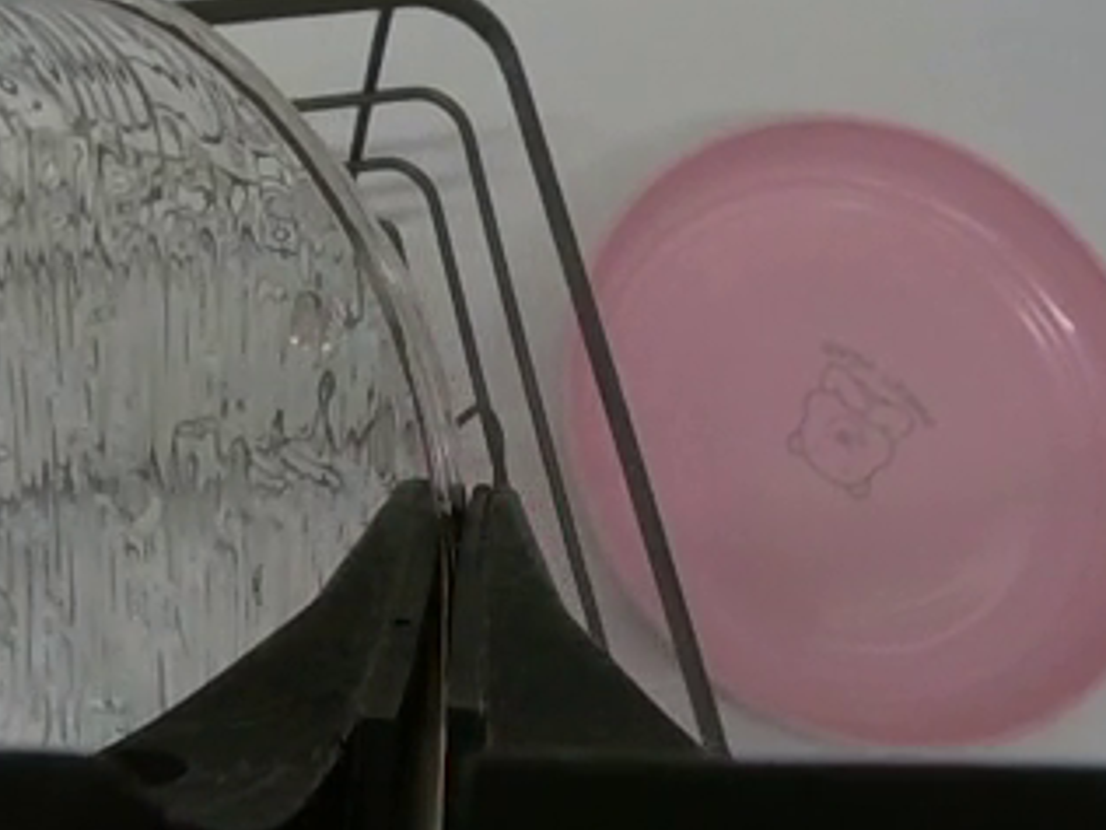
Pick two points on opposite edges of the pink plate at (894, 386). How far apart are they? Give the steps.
Actual size ~ 19.6 cm
Edges: (815, 122), (998, 732)
Size in the image = sqrt((998 - 815)**2 + (732 - 122)**2) = 637 px
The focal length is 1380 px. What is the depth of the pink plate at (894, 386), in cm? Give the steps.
Distance = focal length * actual size / size in the image = 1380 * 19.6 / 637 = 42.5 cm
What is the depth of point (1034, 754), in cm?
41.0
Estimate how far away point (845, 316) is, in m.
0.443
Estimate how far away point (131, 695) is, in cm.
19.6
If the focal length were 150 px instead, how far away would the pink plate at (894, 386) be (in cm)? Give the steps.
Distance = focal length * actual size / size in the image = 150 * 19.6 / 637 = 4.6 cm
